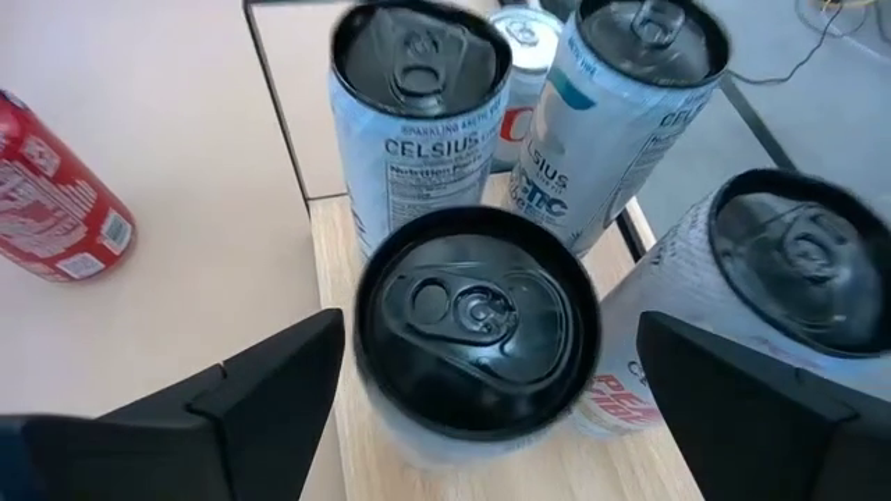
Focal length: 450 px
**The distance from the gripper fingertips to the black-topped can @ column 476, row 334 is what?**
0.013 m

